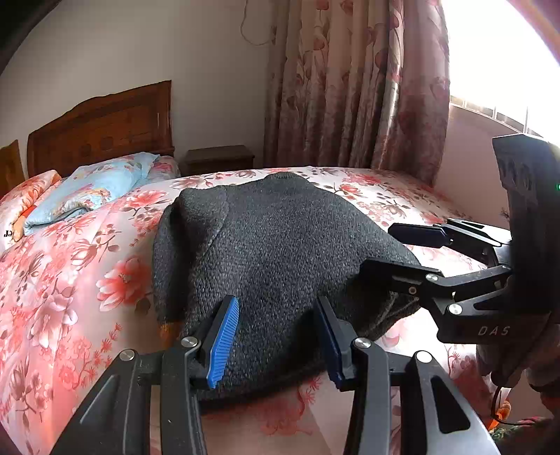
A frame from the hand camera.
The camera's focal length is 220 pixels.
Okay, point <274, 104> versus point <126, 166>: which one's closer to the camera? point <126, 166>
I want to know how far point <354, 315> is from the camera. 11.9 centimeters
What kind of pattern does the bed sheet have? It has a floral pattern in red and pink on a pale background.
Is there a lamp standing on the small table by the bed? No, there is no lamp on it.
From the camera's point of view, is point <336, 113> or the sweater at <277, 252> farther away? point <336, 113>
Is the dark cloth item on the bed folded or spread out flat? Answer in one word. Folded
